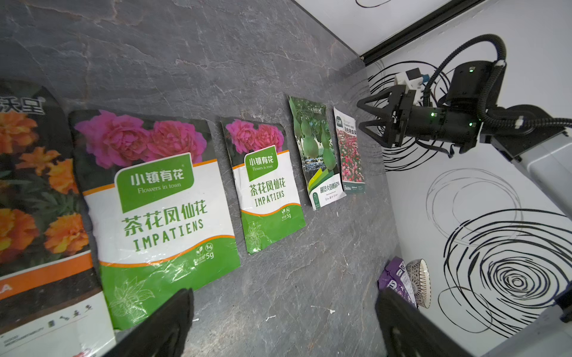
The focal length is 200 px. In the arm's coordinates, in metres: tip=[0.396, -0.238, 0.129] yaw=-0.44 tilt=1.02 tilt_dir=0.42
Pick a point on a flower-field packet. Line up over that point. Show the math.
Flower-field packet: at (150, 181)
Going straight down, the gripper lands at: (185, 266)
Error right in the picture ≈ -0.036 m
Error up in the picture ≈ 0.064 m
Picture right, in the arm's axes = (cos(yaw), sin(yaw)) = (cos(-0.44), sin(-0.44)) = (0.905, -0.426)
Picture up, in the arm's axes = (-sin(yaw), cos(yaw)) = (0.426, 0.905)
Move = error right · picture right + error up · picture up = -0.036 · (0.905, -0.426) + 0.064 · (0.426, 0.905) = (-0.005, 0.073) m
Goal = tip + move = (0.396, -0.238) + (-0.005, 0.073) = (0.391, -0.165) m
Distance to move = √((-0.005)² + 0.073²) = 0.073 m
Lined up before the move (within 0.02 m)? 0.073 ≥ 0.02, so no
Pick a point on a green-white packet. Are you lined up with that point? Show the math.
Green-white packet: at (312, 134)
Going straight down, the gripper lands at: (185, 266)
Error right in the picture ≈ 0.196 m
Error up in the picture ≈ 0.182 m
Picture right, in the arm's axes = (cos(yaw), sin(yaw)) = (cos(-0.44), sin(-0.44)) = (0.905, -0.426)
Picture up, in the arm's axes = (-sin(yaw), cos(yaw)) = (0.426, 0.905)
Move = error right · picture right + error up · picture up = 0.196 · (0.905, -0.426) + 0.182 · (0.426, 0.905) = (0.255, 0.081) m
Goal = tip + move = (0.396, -0.238) + (0.255, 0.081) = (0.651, -0.157) m
Distance to move = √(0.255² + 0.081²) = 0.268 m
Lined up (within 0.02 m)? 0.268 ≥ 0.02, so no
